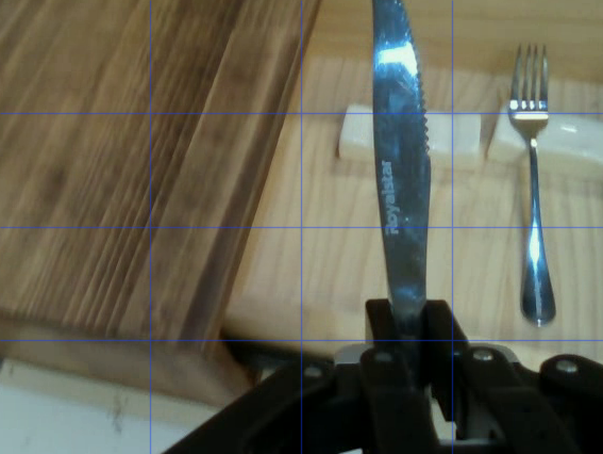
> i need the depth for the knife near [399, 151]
Roughly 6.7 inches.
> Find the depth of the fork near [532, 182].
Roughly 18.2 inches.
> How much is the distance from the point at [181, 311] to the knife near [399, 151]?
Roughly 8.0 inches.
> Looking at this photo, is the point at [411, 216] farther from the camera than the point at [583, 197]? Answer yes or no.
No.
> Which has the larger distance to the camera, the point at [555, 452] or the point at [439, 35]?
The point at [439, 35].
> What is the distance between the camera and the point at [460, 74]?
Roughly 21.3 inches.
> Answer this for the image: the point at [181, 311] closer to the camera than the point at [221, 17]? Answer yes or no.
Yes.
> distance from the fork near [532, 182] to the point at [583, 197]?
Roughly 1.6 inches.
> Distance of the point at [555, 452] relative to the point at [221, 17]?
Roughly 15.8 inches.
